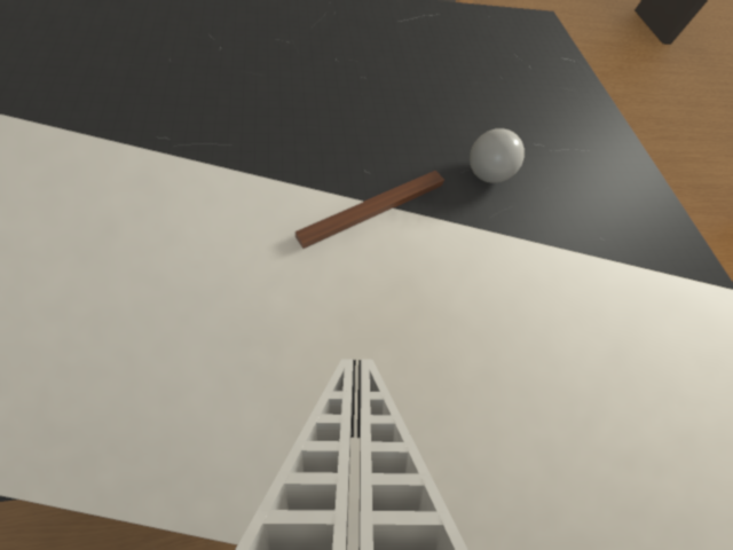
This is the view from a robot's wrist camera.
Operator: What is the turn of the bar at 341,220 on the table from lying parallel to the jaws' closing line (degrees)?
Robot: 34°
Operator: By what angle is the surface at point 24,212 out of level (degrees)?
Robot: 0°
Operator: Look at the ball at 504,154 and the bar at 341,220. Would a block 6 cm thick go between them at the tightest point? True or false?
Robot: false
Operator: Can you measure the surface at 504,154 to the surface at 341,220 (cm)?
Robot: 15 cm
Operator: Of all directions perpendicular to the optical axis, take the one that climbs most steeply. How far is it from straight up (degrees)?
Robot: 61°
